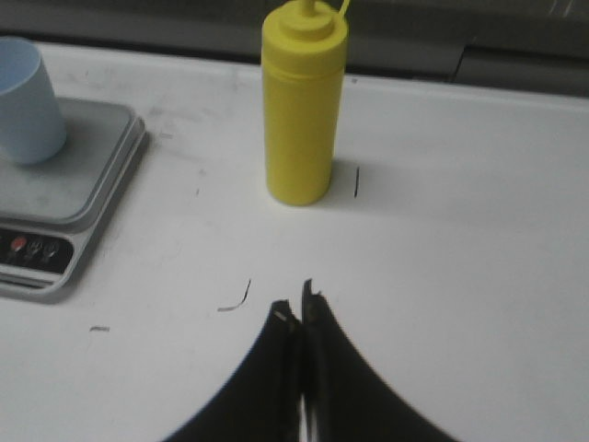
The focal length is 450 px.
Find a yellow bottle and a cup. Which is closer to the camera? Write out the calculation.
Yellow bottle: at (306, 31), depth ≈ 30.3 cm
Cup: at (31, 120), depth ≈ 36.8 cm
Comparison: 30.3 < 36.8
Closer to the camera: yellow bottle
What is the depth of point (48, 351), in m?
0.344
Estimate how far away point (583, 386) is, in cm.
33.2
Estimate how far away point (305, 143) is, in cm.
36.6
